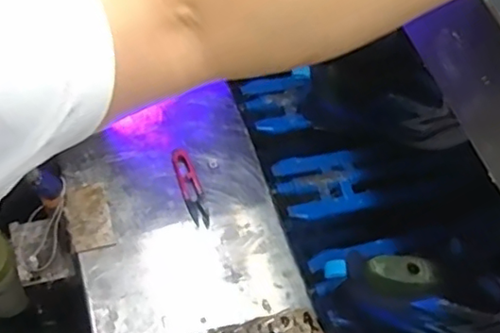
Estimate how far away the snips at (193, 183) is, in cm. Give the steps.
Edges: (179, 148), (206, 228)
True size ≈ 10.0 cm
Size in the image = √((206 - 179)² + (228 - 148)²) = 84 px
Focal length ≈ 600 px
Distance from the camera = focal length · true size / size in the image = 600 · 10.0 / 84 = 71.4 cm
